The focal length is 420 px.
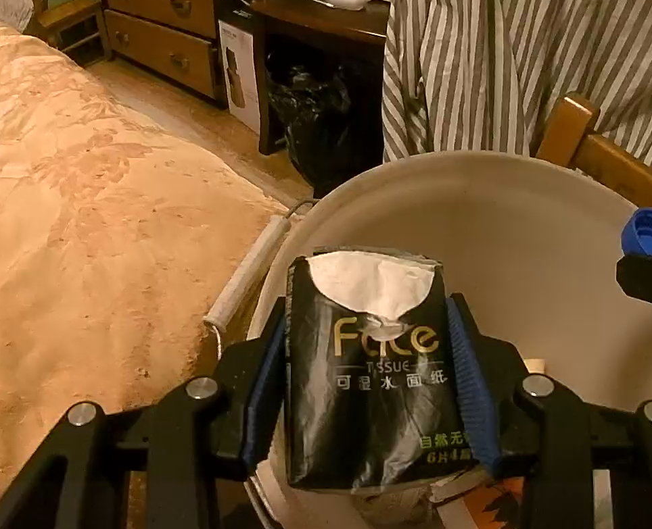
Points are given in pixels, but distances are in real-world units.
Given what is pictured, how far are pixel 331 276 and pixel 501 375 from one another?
2.03 inches

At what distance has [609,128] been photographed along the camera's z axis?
47.0 cm

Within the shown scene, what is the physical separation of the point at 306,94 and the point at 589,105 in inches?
26.29

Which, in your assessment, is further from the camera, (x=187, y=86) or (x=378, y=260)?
(x=187, y=86)

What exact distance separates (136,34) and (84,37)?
0.433 metres

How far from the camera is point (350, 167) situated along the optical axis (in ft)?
2.550

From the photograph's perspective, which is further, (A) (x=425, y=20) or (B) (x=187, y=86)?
(B) (x=187, y=86)

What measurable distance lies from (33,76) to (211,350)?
411 mm

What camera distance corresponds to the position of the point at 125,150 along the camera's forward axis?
265 millimetres

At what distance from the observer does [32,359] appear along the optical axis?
0.575ft

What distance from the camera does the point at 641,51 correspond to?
37.6cm

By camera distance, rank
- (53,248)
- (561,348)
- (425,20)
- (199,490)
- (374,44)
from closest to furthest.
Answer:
(199,490)
(53,248)
(561,348)
(425,20)
(374,44)

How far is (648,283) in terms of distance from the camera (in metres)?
0.117

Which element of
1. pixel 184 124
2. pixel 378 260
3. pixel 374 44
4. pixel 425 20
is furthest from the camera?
pixel 184 124

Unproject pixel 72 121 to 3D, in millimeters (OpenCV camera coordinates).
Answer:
(-217, -110, 285)

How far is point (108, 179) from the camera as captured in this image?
244 millimetres

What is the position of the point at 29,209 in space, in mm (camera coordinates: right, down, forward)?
(-203, -28, 227)

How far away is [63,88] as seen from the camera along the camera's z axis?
0.328m

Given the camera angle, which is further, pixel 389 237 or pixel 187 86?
pixel 187 86

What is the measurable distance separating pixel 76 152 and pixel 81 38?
1.754m

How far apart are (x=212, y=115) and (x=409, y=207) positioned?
1172 mm

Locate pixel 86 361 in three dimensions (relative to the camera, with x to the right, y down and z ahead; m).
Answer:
(-0.122, 0.053, 0.182)

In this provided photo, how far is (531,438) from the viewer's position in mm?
66
